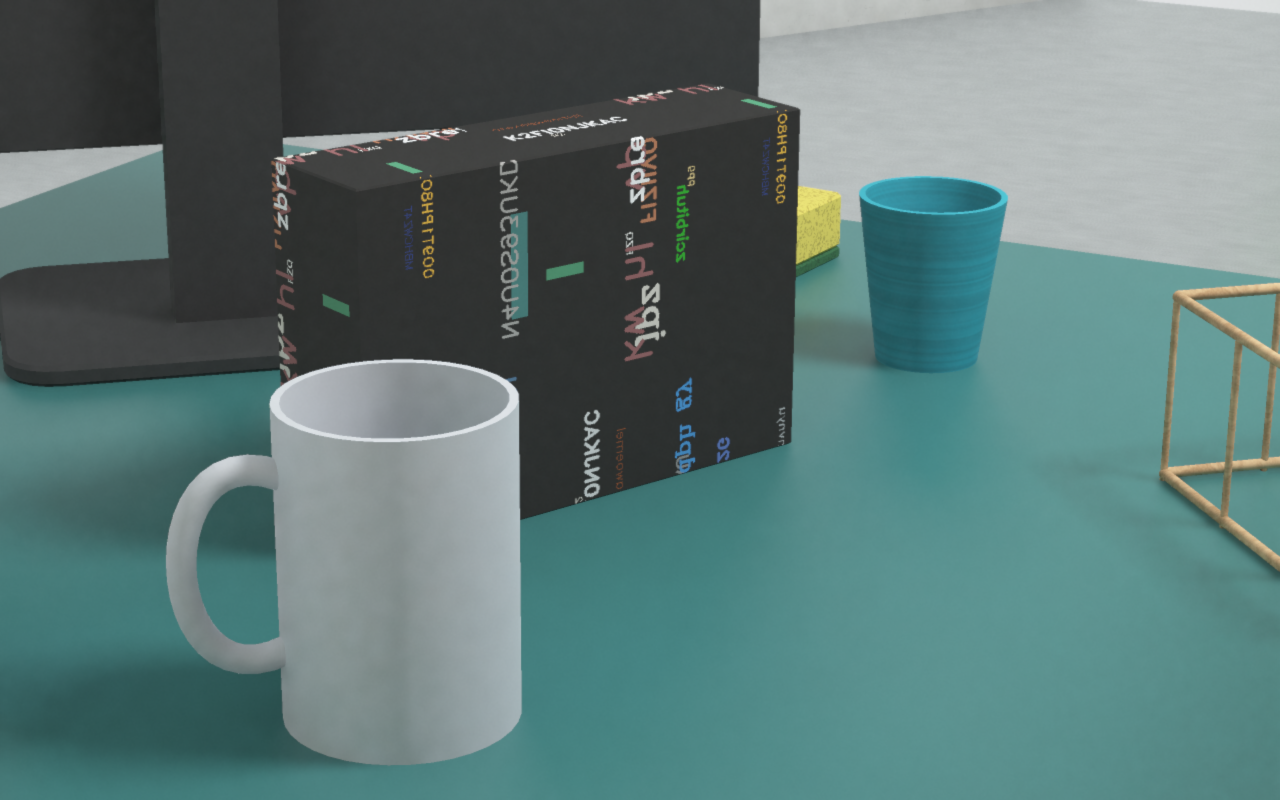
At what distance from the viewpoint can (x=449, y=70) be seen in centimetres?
129.4

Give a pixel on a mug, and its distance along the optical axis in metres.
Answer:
(381, 560), 0.838 metres

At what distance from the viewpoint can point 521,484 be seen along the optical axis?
1.058 metres

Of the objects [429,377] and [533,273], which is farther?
[533,273]

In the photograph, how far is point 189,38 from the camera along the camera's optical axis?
1.230 m

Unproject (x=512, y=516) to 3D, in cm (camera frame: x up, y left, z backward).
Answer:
(-3.8, 4.2, -86.3)

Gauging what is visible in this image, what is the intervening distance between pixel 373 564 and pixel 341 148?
24.4 cm

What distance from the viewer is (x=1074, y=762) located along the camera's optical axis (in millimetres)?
867

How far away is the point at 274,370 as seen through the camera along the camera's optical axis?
48.74 inches

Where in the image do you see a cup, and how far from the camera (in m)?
[930,268], 1.216 m

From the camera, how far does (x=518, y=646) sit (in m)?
0.885

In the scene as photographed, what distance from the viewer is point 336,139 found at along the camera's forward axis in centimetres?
440.7

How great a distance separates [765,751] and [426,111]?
51.9 centimetres

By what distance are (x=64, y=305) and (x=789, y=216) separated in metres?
0.395

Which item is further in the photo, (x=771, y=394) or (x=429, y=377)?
(x=771, y=394)

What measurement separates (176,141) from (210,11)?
0.210 feet

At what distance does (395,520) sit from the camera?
0.833m

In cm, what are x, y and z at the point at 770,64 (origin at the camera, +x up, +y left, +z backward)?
(63.4, -24.7, -498.7)

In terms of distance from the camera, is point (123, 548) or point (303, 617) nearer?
point (303, 617)
